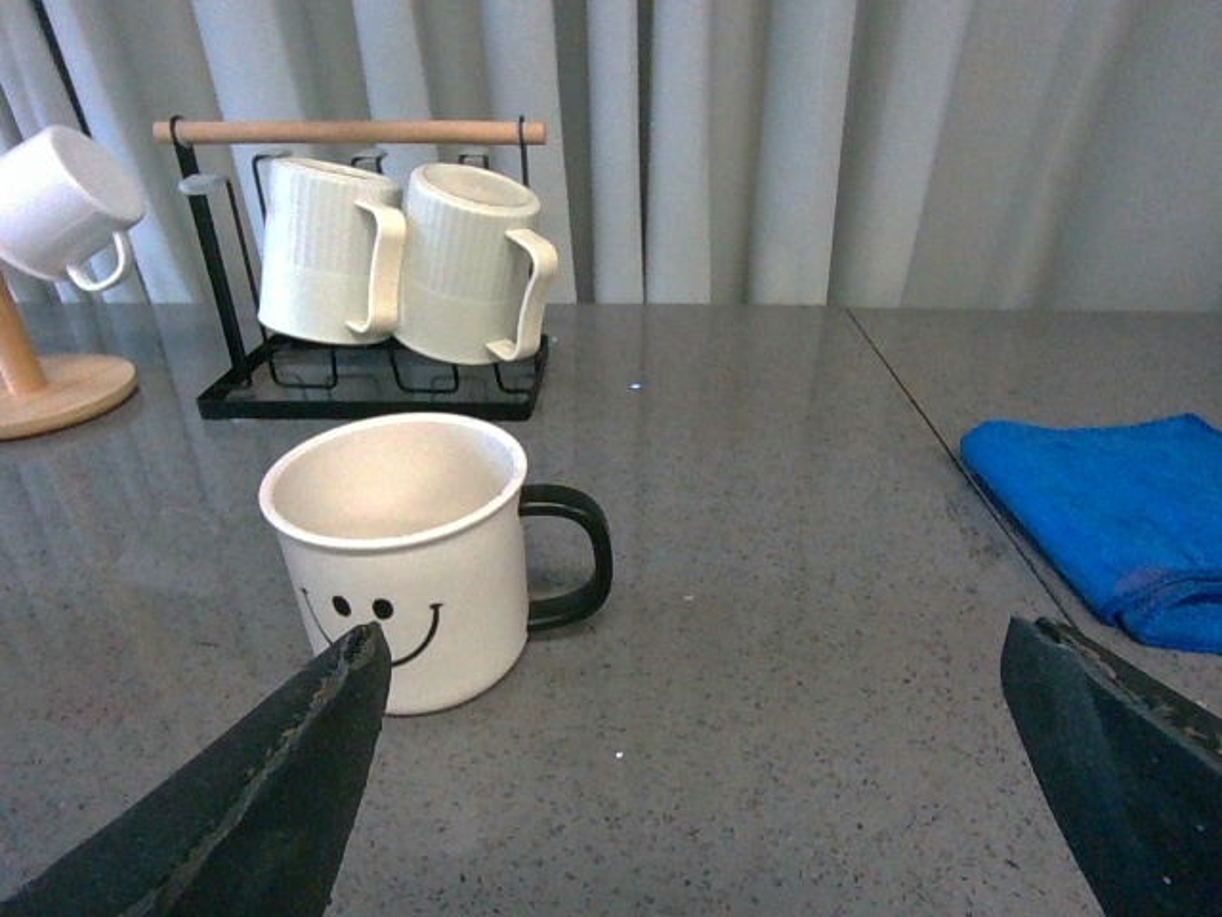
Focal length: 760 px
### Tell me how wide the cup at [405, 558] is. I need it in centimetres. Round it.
The cup at [405, 558] is roughly 11 cm across.

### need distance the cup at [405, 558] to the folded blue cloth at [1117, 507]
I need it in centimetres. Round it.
As the crow flies, the cup at [405, 558] to the folded blue cloth at [1117, 507] is 35 cm.

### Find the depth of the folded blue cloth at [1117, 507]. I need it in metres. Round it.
The depth of the folded blue cloth at [1117, 507] is 0.38 m.

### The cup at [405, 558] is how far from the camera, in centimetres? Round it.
In this image, the depth of the cup at [405, 558] is roughly 25 cm.

